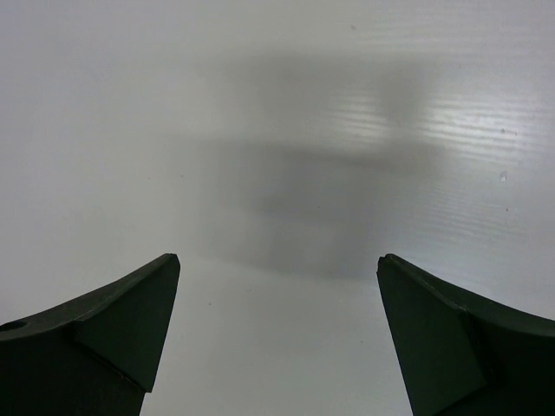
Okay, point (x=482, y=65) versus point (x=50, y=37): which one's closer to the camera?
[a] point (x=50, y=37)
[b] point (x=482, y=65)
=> b
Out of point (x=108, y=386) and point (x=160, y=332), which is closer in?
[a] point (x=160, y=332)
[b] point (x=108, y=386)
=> b
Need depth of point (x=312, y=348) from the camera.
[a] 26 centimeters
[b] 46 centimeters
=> a
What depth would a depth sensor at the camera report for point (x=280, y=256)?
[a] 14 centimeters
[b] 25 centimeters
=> b
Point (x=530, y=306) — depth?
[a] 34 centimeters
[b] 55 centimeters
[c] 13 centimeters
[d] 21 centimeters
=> d
